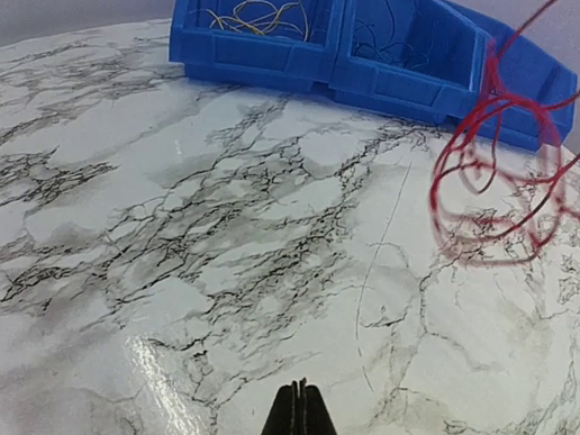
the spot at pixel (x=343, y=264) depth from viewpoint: 22 centimeters
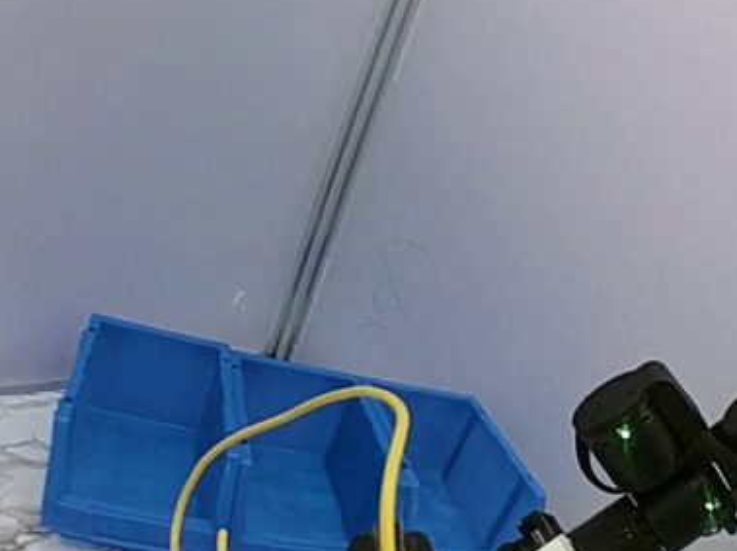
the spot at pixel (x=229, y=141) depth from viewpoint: 77 centimeters
